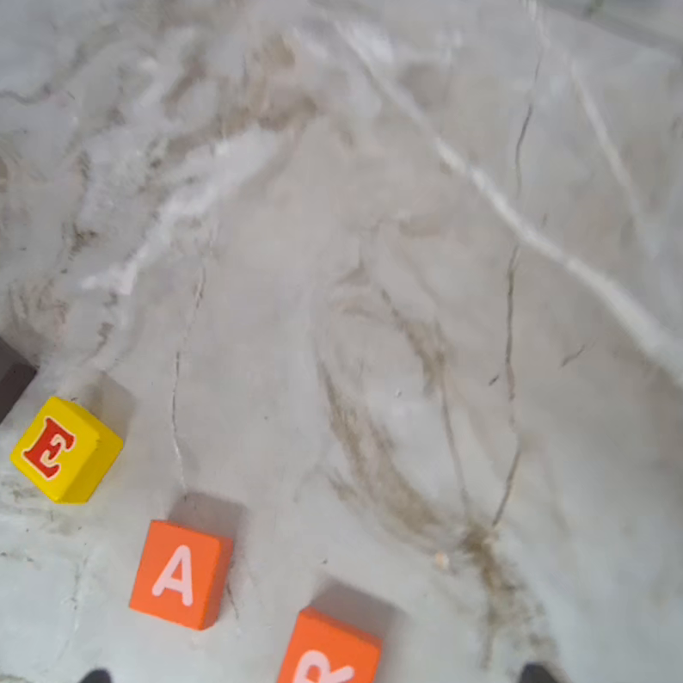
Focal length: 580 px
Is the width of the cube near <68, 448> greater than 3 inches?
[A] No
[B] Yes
[A]
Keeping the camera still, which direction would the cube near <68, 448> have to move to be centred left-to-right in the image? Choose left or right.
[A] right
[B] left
[A]
